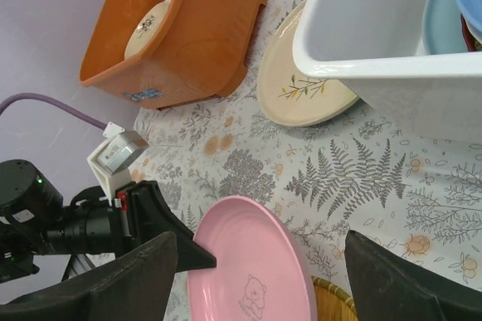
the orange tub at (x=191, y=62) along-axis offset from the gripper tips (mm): 400
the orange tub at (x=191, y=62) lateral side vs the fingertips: left
